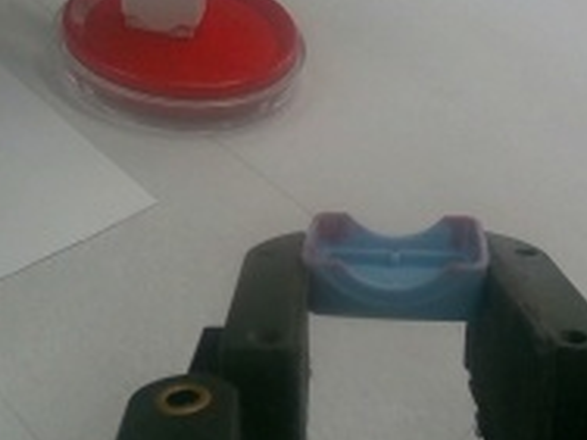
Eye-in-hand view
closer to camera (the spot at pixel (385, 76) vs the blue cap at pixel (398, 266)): The blue cap at pixel (398, 266)
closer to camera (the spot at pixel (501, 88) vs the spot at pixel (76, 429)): The spot at pixel (76, 429)
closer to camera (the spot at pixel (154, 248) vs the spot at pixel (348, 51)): The spot at pixel (154, 248)
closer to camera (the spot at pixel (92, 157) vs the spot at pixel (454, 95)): The spot at pixel (92, 157)
